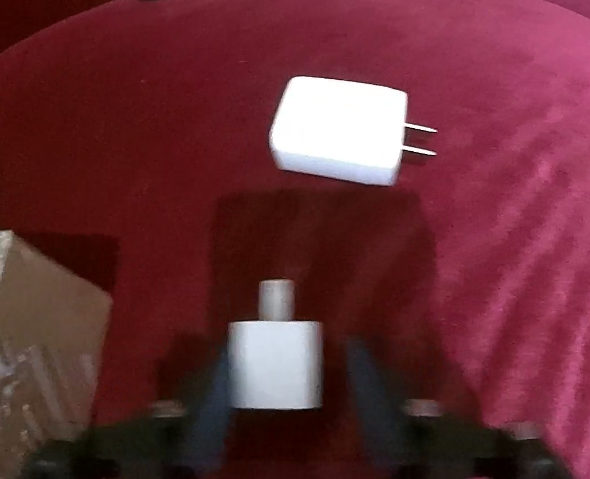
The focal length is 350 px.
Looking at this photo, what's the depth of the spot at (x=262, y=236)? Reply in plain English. The camera sees the spot at (x=262, y=236) at a depth of 14.7cm.
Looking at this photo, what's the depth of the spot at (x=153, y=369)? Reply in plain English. The camera sees the spot at (x=153, y=369) at a depth of 12.9cm.
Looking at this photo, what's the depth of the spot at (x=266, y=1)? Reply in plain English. The camera sees the spot at (x=266, y=1) at a depth of 21.9cm.
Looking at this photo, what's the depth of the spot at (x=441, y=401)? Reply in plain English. The camera sees the spot at (x=441, y=401) at a depth of 11.5cm.
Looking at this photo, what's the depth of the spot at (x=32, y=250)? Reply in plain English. The camera sees the spot at (x=32, y=250) at a depth of 9.3cm.
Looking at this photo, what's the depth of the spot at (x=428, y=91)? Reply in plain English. The camera sees the spot at (x=428, y=91) at a depth of 16.9cm.
